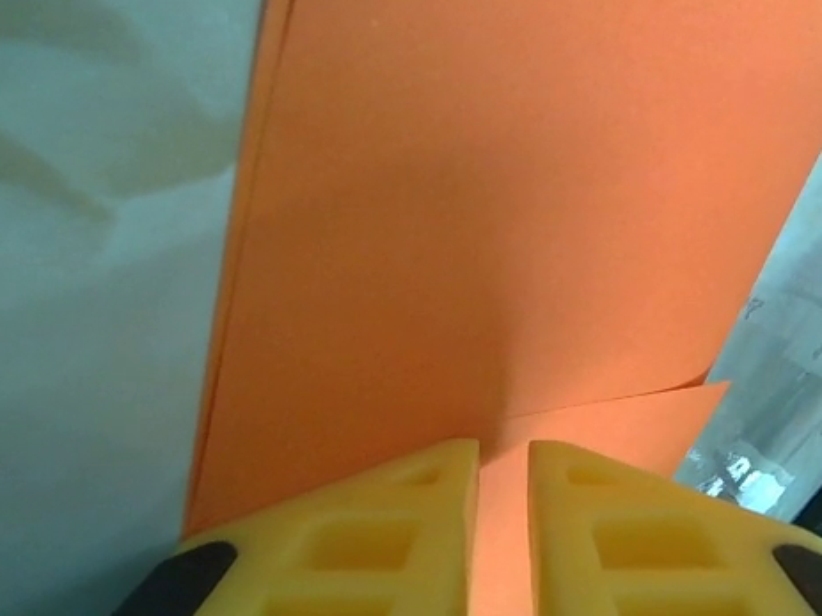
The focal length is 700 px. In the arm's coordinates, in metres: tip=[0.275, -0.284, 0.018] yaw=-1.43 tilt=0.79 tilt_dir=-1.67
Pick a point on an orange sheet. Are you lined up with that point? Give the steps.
Orange sheet: at (574, 20)
Spot straight below the gripper: (497, 466)
Error right in the image ≈ 0.010 m
Error up in the image ≈ 0.059 m
Image right, in the arm's axes = (cos(yaw), sin(yaw)) = (cos(-1.43), sin(-1.43)) = (0.140, -0.990)
Image up, in the arm's axes = (-sin(yaw), cos(yaw)) = (0.990, 0.140)
Move = error right × image right + error up × image up = 0.010 × (0.140, -0.990) + 0.059 × (0.990, 0.140) = (0.060, -0.002) m
Target = tip + move = (0.275, -0.284) + (0.060, -0.002) = (0.335, -0.286) m
Distance to move = √(0.060² + (-0.002)²) = 0.060 m
Lined up (within 0.02 m)? 0.060 ≥ 0.02, so no
